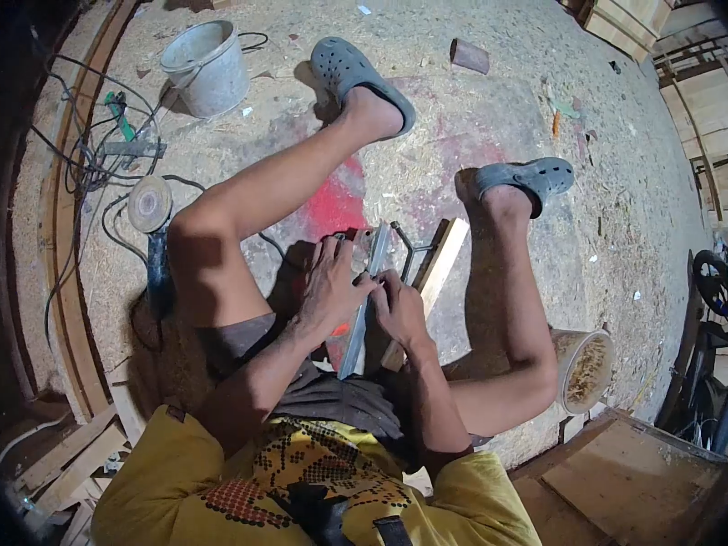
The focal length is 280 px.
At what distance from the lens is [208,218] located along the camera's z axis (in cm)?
35.0

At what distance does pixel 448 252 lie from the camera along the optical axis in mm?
567

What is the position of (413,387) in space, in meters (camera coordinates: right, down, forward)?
(0.084, 0.195, 0.443)

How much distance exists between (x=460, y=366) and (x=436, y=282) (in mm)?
218

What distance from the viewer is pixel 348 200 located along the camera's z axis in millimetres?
574

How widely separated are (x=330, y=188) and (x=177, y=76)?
425 millimetres

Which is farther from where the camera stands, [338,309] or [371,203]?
[371,203]

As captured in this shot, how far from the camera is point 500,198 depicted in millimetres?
524

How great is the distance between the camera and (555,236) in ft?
2.077

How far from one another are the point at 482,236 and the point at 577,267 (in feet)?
1.153

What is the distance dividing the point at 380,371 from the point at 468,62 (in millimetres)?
829

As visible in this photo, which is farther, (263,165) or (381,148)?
(381,148)

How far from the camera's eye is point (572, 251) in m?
0.642

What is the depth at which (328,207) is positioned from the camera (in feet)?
1.870

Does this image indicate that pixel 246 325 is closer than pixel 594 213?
Yes

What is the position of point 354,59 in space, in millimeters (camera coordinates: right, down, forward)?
(-21, -430, 444)

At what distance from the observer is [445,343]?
600 millimetres

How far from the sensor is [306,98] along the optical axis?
547 mm

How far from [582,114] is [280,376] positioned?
117.8 cm

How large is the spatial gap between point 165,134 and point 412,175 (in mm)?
615

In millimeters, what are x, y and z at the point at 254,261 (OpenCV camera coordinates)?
(-229, -23, 552)

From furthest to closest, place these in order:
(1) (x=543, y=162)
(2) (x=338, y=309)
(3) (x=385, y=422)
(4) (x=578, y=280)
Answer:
(4) (x=578, y=280) → (1) (x=543, y=162) → (3) (x=385, y=422) → (2) (x=338, y=309)

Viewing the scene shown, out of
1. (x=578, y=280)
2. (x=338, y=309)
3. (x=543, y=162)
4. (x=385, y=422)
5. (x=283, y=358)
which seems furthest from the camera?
(x=578, y=280)
